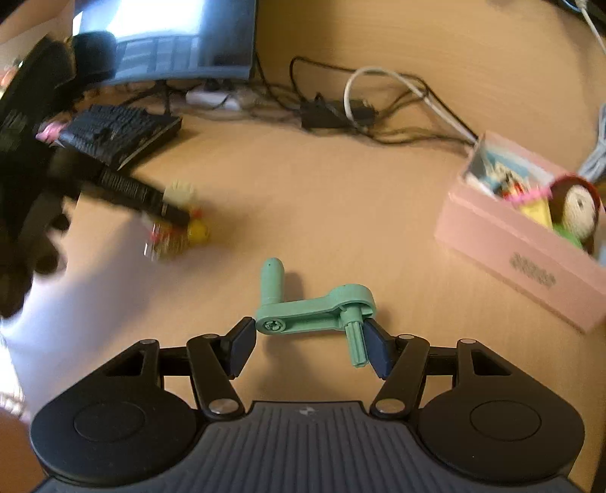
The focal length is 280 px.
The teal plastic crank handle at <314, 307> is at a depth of 14.3 cm.
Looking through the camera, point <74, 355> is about 16.2 cm away.
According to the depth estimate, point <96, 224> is 26.1 cm from the camera.
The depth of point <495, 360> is 6.9 cm.
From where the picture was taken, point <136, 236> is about 24.7 cm away.
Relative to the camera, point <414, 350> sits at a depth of 8.4 cm.
